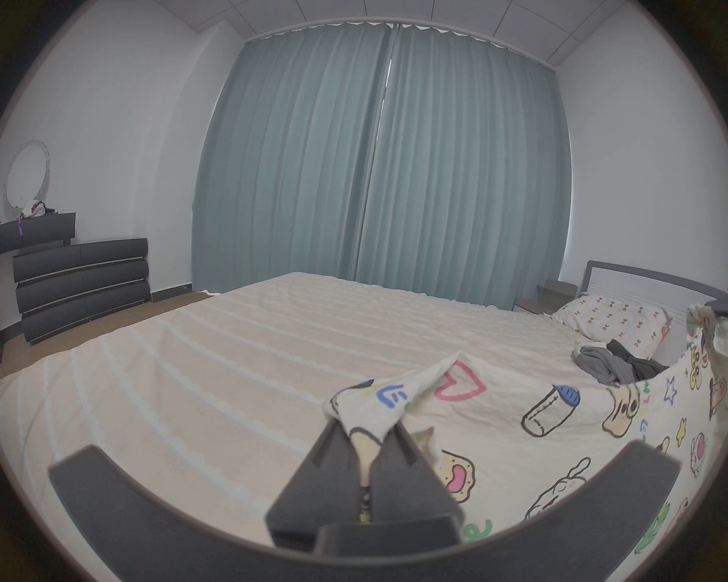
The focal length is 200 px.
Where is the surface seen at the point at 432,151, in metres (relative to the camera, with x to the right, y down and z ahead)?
(0.484, -0.964, 1.145)

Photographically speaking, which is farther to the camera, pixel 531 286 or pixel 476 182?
pixel 531 286

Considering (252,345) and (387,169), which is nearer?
(252,345)

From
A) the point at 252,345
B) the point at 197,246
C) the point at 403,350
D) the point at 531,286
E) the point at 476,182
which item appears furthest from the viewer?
the point at 197,246

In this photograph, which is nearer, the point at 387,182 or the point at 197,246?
the point at 387,182

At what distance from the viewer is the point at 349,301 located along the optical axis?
741 mm

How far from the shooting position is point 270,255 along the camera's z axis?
144.5 centimetres

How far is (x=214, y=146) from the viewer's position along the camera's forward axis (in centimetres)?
129.3

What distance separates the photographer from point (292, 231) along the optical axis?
1.38 m

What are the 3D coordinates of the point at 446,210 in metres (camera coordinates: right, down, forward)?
(0.568, -0.548, 1.222)

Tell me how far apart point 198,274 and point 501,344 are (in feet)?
7.69

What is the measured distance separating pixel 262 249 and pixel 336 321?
123.1 centimetres

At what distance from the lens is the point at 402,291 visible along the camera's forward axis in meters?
1.06

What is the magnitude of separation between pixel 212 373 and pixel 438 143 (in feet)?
5.39

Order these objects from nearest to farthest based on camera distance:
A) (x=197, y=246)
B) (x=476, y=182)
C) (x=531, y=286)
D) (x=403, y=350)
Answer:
1. (x=403, y=350)
2. (x=476, y=182)
3. (x=531, y=286)
4. (x=197, y=246)

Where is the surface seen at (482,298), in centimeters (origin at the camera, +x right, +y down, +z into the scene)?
(87.8, 5.8, 131.0)

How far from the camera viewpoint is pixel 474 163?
112.1 centimetres

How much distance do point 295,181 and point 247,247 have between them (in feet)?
2.18

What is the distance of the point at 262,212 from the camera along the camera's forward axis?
1384 millimetres

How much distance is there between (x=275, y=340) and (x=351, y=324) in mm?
217

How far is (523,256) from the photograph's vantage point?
1260 mm

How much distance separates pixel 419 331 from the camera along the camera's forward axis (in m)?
0.55

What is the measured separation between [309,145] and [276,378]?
1.56 metres
